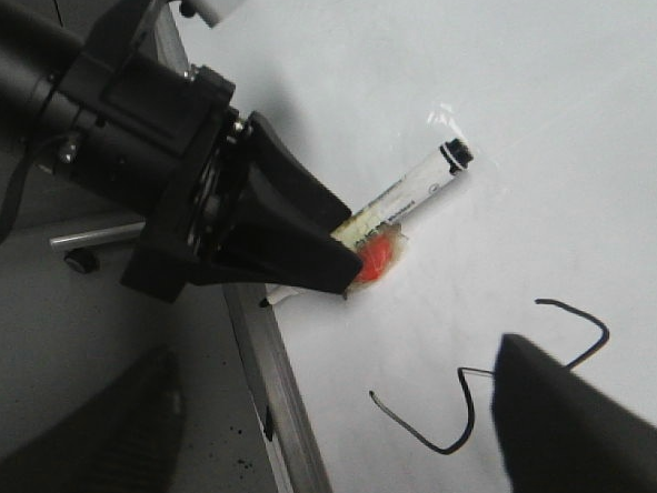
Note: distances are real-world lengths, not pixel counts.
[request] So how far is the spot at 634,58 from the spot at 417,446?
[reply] 19.2 cm.
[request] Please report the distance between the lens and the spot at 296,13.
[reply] 36.8 cm.
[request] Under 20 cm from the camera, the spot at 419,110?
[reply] No.
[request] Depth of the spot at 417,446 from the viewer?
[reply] 24.7 cm.
